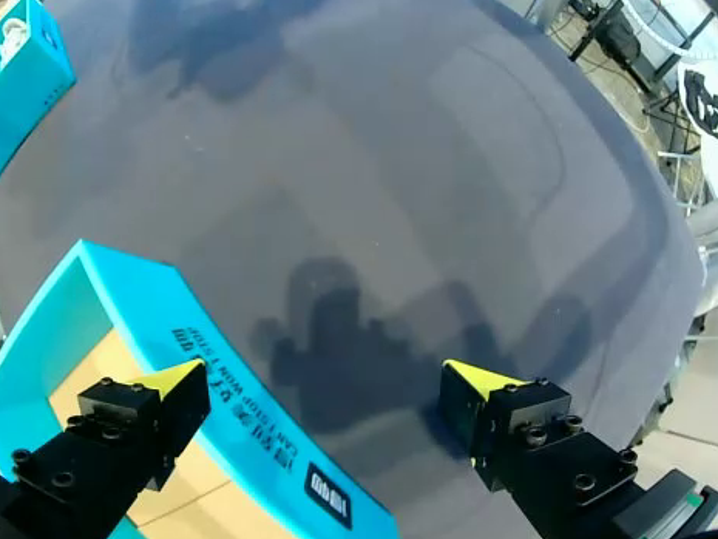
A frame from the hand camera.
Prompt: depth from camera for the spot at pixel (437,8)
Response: roughly 14.4 in

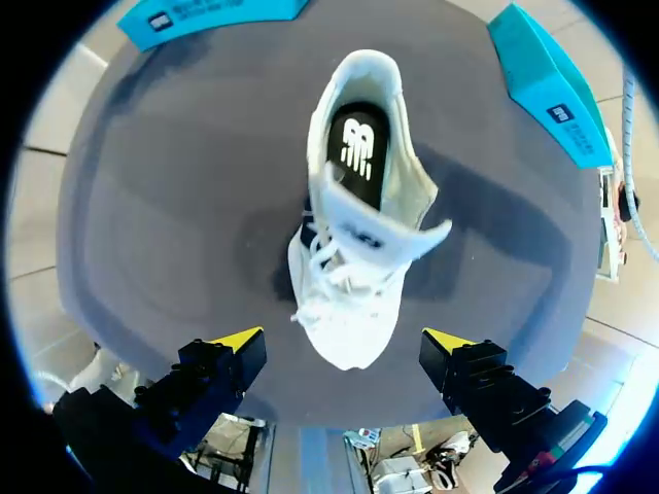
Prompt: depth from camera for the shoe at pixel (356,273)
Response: roughly 5.6 in

